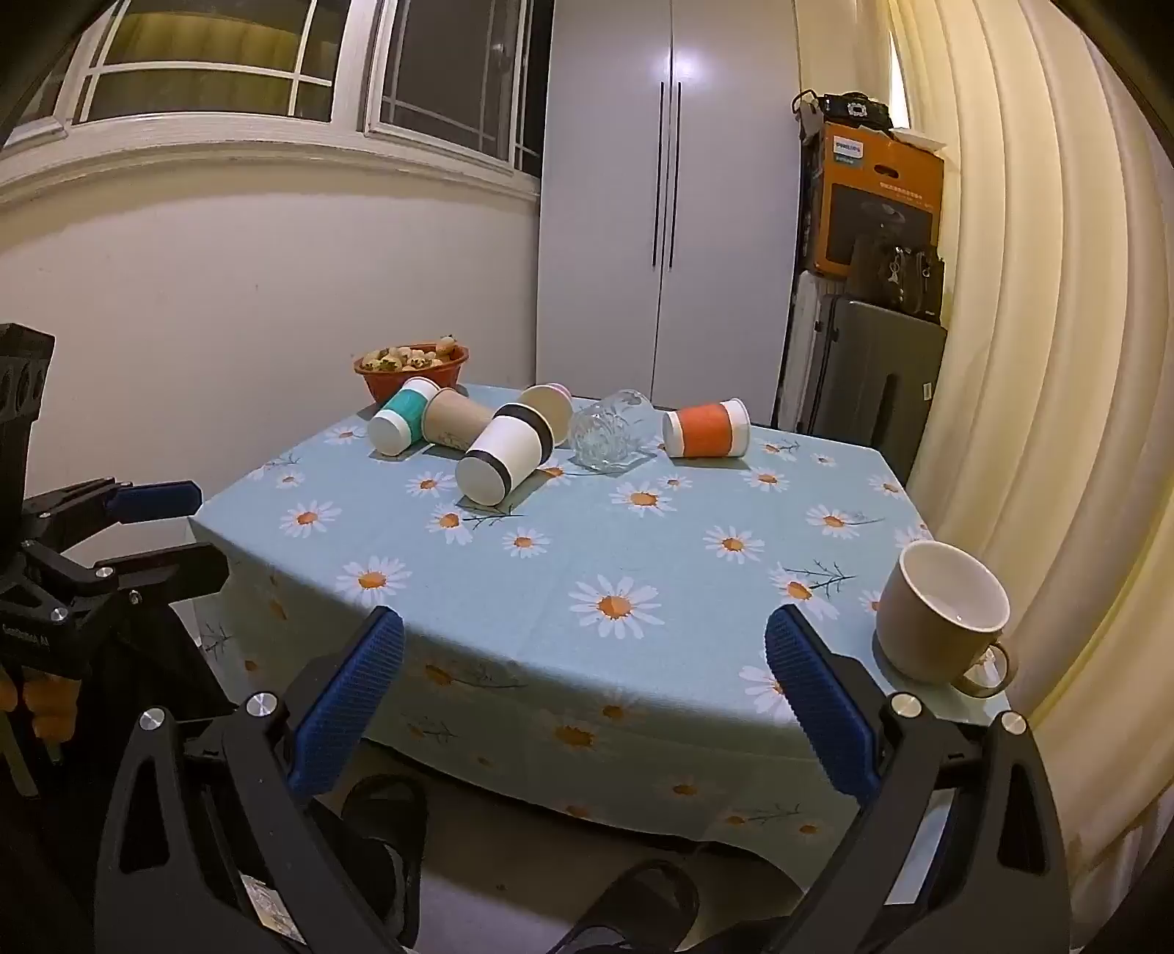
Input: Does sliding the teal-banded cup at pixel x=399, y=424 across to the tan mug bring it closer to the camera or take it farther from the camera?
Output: closer
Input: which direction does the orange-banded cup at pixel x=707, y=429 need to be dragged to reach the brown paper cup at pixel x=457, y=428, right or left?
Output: left
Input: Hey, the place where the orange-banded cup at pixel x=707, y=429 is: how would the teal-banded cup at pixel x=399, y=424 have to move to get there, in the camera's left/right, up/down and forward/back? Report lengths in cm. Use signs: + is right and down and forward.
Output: 35.3, 0.6, 1.4
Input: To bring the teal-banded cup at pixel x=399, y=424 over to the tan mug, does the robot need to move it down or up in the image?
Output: down
